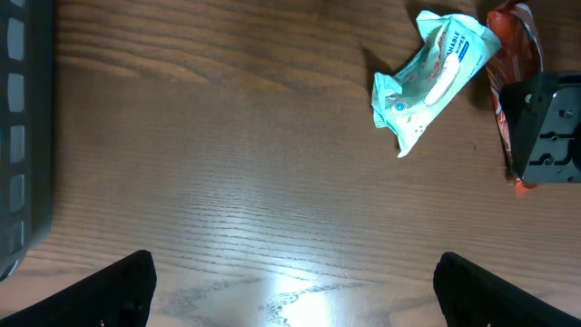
The distance from the camera to the point at (448, 270) is 8.8 cm.
Measured point to point, the point at (64, 99) and the point at (292, 14) are 21.9 cm apart.
The estimated depth of the point at (93, 73) from the camera is 26.0 cm.
The vector from the point at (448, 270) to the point at (81, 180) has a length of 30.6 cm.
From the viewpoint of this photo, the point at (408, 219) is 28.9 cm away.
The real-world distance between the point at (408, 219) and the point at (338, 143) is approximately 10.4 cm.
The z-distance from the camera to the point at (338, 143) is 27.7 cm.
